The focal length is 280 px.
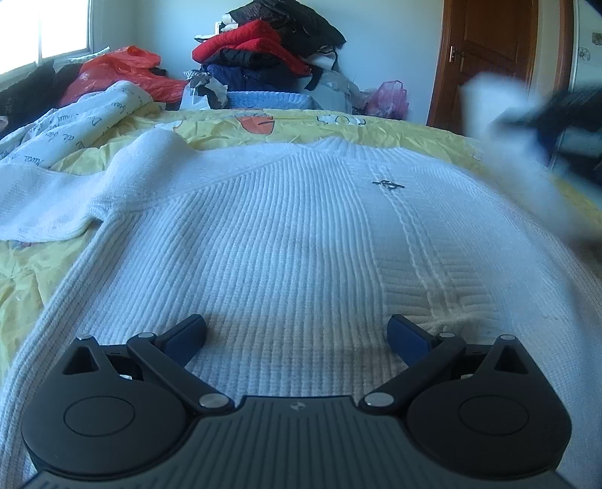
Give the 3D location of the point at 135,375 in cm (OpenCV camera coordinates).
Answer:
(-5.6, 4.3, 7.9)

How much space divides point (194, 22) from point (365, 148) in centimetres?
261.0

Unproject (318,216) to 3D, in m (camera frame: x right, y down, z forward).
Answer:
(0.016, -0.026, 0.207)

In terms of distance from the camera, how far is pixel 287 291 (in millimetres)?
148

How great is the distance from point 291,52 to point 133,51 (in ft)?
3.985

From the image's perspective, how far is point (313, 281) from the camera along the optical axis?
15.5cm

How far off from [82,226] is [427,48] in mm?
2585

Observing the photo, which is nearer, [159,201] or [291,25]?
[159,201]

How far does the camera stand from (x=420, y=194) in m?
0.241

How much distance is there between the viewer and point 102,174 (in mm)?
255

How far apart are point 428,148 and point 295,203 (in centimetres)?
28.5

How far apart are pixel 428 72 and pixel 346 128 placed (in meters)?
2.170

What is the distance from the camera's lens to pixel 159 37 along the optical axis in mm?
1855

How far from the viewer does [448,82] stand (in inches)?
70.59

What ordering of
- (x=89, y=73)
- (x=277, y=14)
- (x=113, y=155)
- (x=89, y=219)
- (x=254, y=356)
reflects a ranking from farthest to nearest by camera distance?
(x=277, y=14)
(x=89, y=73)
(x=113, y=155)
(x=89, y=219)
(x=254, y=356)

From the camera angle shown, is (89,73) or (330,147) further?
(89,73)

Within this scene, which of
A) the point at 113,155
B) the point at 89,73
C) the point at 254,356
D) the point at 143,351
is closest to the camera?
the point at 143,351

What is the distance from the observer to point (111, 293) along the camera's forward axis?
13.1cm

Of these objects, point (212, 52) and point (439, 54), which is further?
point (439, 54)

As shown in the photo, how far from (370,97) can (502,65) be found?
4.516ft

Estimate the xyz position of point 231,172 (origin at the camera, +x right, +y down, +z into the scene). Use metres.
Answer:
(-0.062, -0.076, 0.256)

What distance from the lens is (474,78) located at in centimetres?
169.5

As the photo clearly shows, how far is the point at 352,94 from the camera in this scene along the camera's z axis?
1670mm
